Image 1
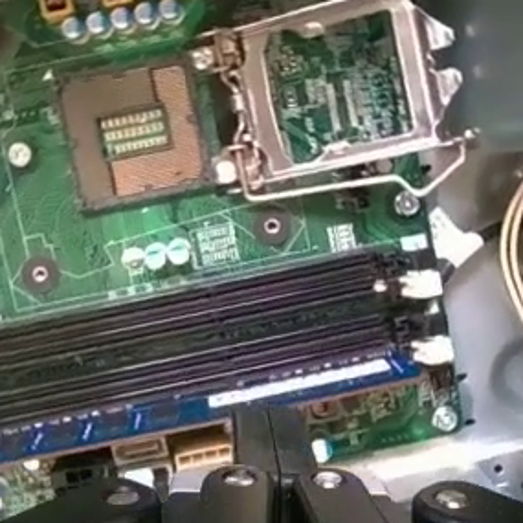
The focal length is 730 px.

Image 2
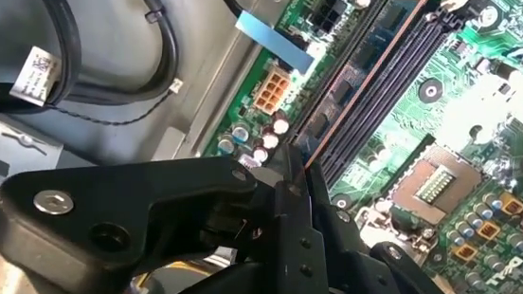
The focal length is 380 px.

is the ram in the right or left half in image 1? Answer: left
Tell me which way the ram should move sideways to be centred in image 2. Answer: left
